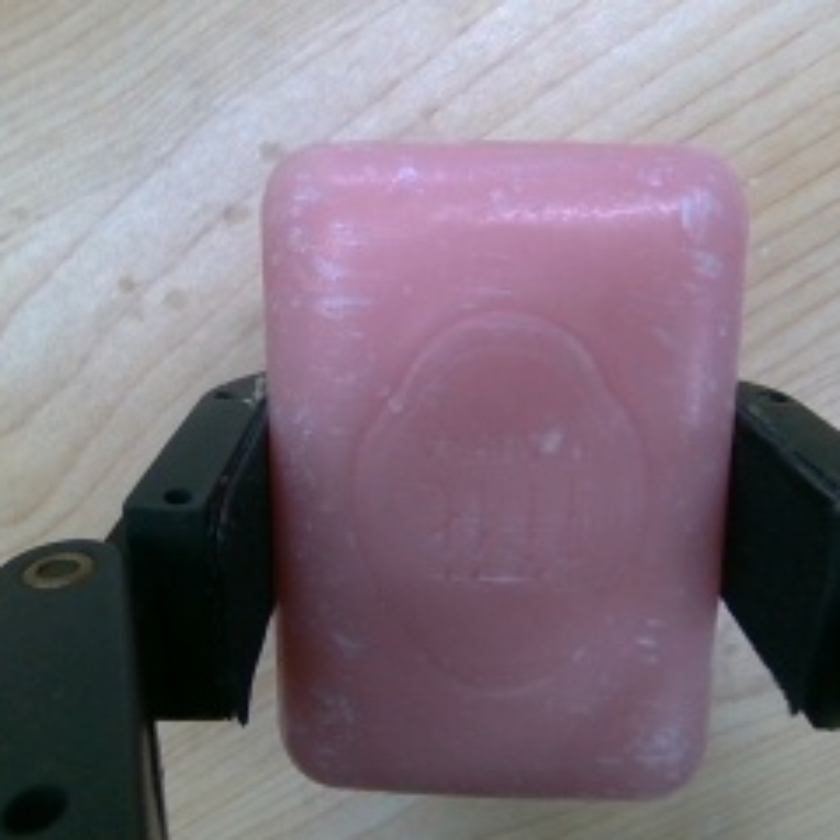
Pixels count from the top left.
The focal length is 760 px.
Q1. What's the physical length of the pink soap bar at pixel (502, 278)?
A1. It's about 6.6 cm long.

